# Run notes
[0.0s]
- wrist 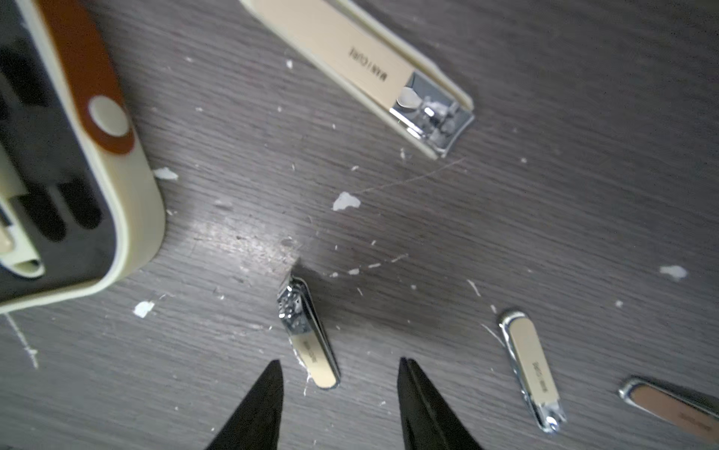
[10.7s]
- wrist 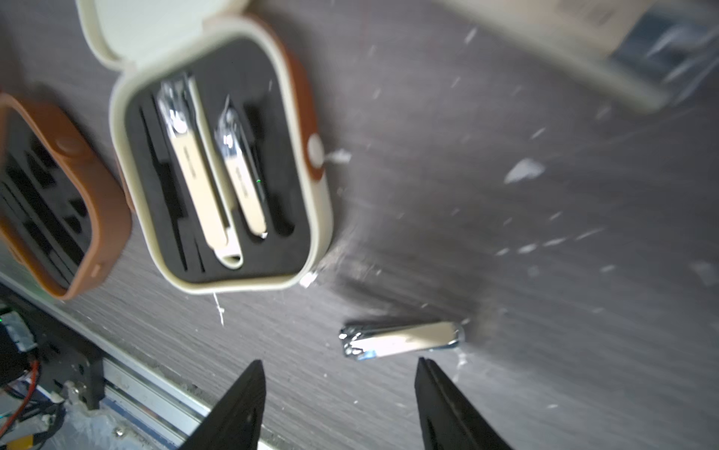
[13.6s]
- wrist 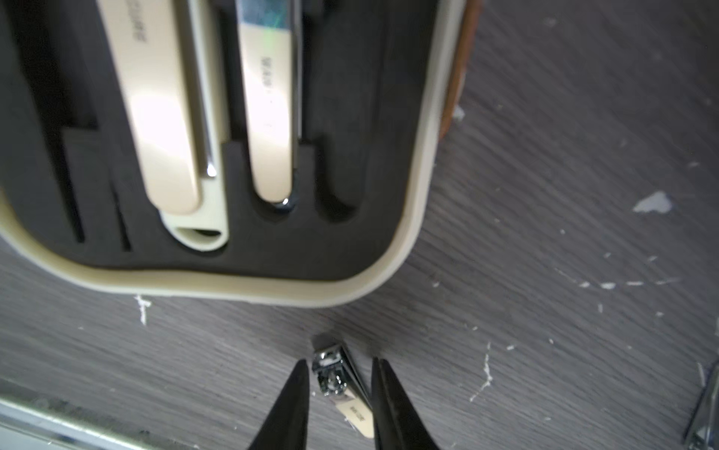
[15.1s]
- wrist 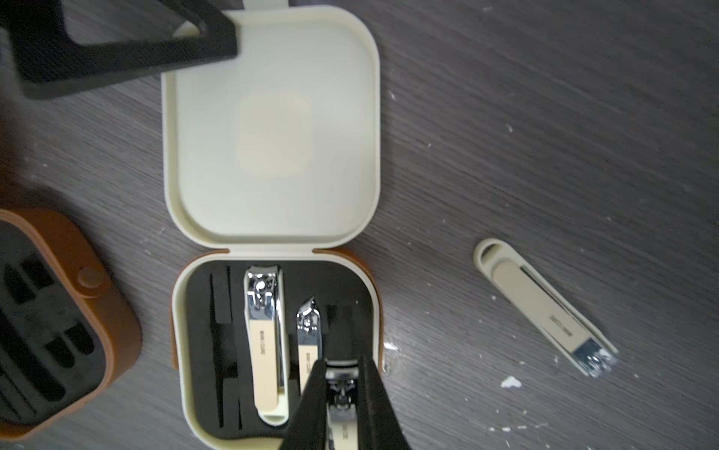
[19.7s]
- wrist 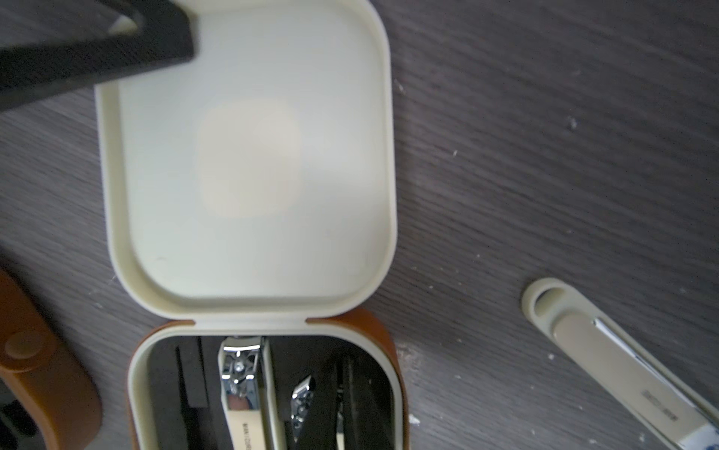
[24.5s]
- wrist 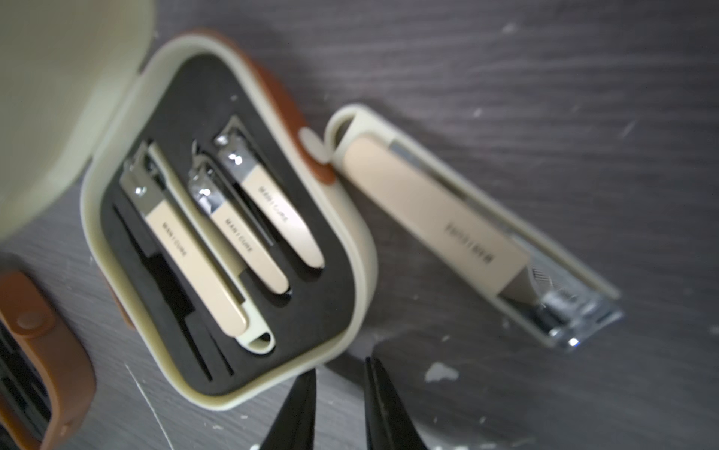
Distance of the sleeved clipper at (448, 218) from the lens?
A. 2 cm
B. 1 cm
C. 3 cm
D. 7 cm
D

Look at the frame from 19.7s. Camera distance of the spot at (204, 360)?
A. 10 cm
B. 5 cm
A

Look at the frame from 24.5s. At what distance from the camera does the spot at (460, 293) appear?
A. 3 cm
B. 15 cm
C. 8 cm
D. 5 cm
C

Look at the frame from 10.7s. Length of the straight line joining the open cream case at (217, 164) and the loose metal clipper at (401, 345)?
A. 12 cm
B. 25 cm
A

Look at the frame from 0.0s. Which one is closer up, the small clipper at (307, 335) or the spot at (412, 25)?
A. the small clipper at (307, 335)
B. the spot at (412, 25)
B

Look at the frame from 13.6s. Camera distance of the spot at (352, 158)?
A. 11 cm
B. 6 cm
B

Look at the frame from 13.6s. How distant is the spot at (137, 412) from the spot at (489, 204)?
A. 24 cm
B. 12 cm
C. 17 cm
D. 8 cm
C

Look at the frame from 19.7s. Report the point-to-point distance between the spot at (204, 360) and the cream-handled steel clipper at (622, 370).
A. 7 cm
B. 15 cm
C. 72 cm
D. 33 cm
B

